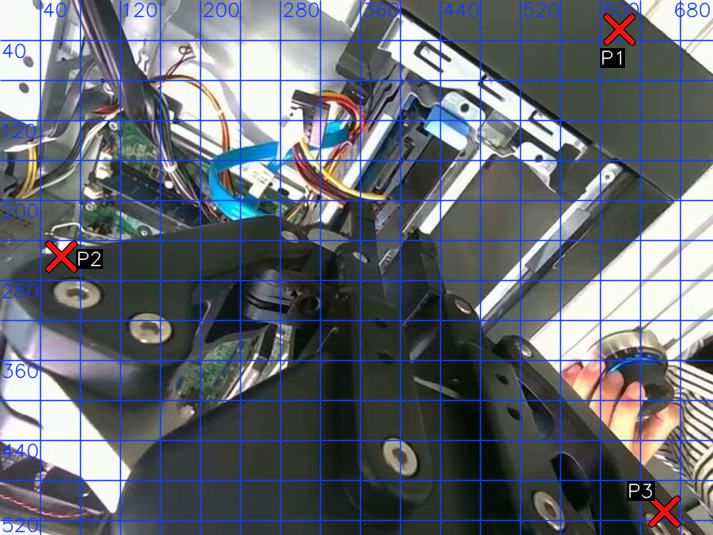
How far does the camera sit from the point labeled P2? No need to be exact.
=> 7 cm.
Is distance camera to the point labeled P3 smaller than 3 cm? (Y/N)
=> N.
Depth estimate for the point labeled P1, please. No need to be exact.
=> 13 cm.
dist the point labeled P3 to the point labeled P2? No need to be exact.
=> 11 cm.
